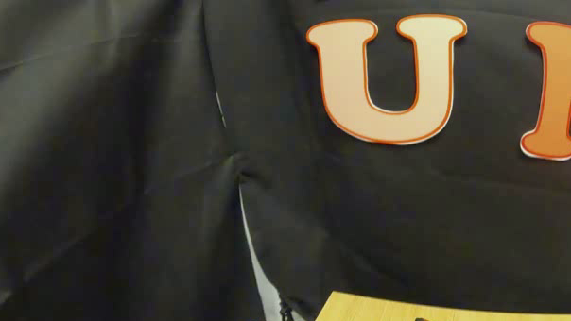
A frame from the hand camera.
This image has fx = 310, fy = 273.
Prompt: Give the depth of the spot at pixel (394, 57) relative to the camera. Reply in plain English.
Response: Its depth is about 55.9 cm.

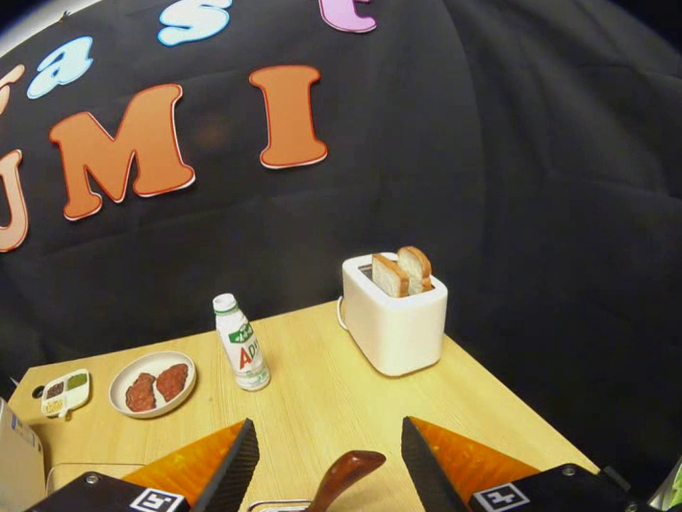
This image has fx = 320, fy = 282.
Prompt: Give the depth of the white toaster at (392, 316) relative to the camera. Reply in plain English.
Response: Its depth is about 42.4 cm.

